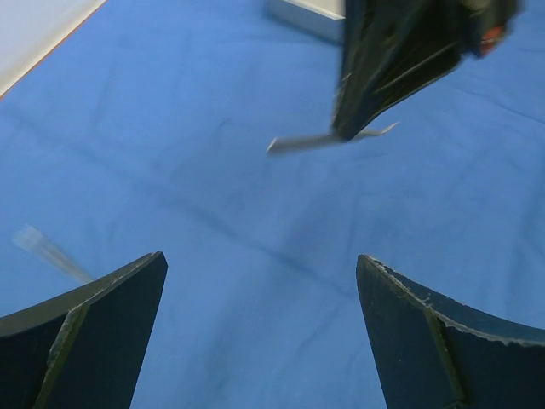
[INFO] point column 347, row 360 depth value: 12.2 in
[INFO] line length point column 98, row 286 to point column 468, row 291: 13.6 in
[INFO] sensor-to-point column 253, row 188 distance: 14.7 in
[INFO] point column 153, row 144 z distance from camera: 15.4 in
